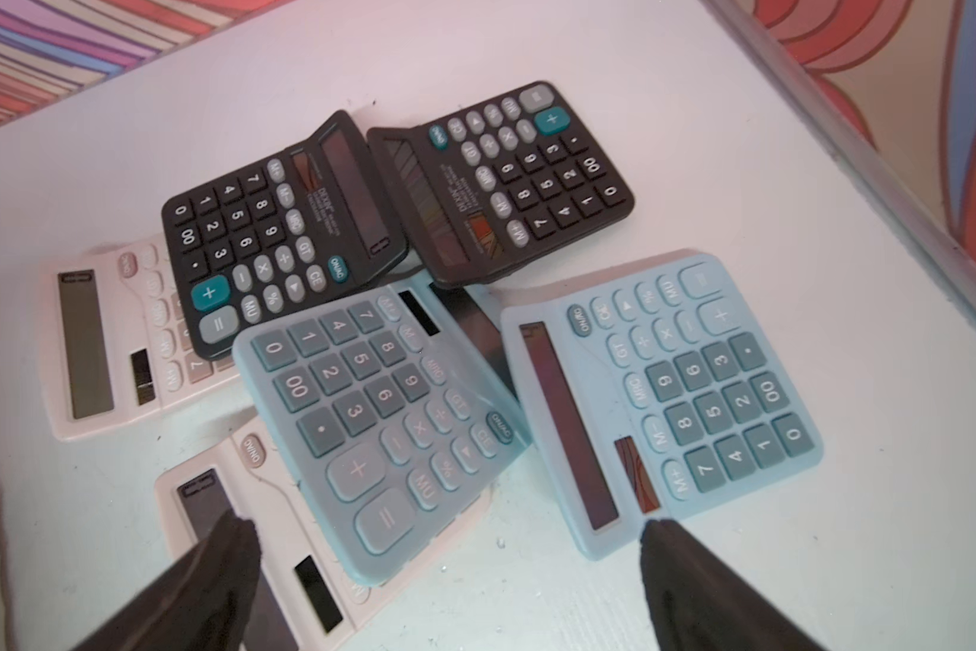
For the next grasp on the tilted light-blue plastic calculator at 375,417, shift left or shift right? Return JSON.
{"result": "left"}
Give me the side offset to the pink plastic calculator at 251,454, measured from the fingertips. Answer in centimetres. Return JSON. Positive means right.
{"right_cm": -12.0}
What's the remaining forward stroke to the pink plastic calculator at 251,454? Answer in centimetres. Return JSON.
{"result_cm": 11.0}
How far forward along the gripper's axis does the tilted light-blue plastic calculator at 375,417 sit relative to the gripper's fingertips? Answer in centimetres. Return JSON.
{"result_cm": 8.7}
